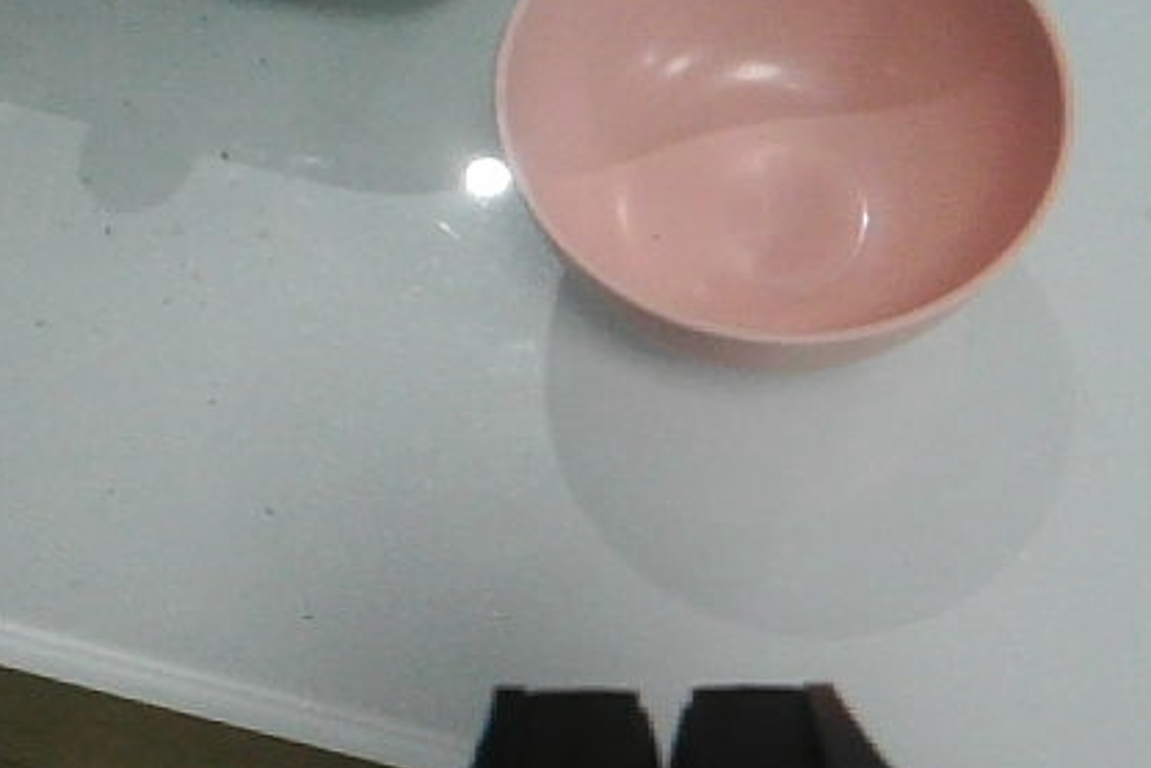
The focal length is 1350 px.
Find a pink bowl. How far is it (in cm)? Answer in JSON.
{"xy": [779, 95], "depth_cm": 36.8}
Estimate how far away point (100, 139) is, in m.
0.378
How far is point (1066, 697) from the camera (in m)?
0.316
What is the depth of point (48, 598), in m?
0.322
